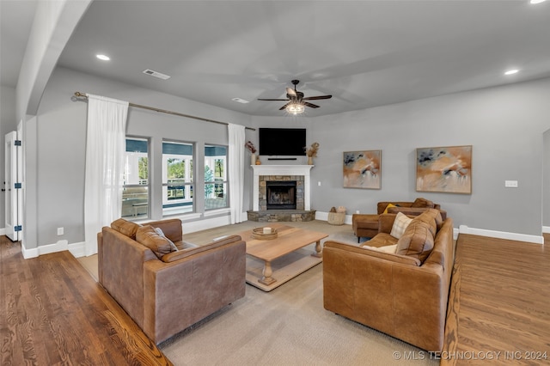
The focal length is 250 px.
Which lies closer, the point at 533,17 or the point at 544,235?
the point at 533,17

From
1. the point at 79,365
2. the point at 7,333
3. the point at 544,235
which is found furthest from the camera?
the point at 544,235

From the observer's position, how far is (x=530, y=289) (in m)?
2.90

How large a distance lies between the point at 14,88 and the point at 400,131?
8480 millimetres

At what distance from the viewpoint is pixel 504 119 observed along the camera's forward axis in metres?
4.78

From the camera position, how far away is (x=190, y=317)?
6.99 feet

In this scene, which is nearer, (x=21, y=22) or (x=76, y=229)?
(x=21, y=22)

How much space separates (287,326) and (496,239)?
196 inches

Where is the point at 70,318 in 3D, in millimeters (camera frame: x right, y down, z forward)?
(-1900, 1260, 2293)

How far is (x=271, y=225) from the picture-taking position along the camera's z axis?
4.70m

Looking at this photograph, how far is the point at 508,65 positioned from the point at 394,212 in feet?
9.44

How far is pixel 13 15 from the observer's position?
9.36 ft

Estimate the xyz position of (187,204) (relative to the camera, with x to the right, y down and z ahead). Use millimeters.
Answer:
(-2368, 572, 6688)

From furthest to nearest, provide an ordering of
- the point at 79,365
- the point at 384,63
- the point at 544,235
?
the point at 544,235, the point at 384,63, the point at 79,365

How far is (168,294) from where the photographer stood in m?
1.96

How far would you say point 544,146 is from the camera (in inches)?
221

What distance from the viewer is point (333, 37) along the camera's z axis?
10.0ft

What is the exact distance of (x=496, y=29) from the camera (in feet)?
9.53

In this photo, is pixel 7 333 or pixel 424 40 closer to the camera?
pixel 7 333

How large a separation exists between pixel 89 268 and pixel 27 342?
5.91ft

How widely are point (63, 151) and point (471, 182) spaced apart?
7.61 metres

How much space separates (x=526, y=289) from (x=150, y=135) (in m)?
6.32

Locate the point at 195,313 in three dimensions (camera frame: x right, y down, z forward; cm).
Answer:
(-70, 114, 217)
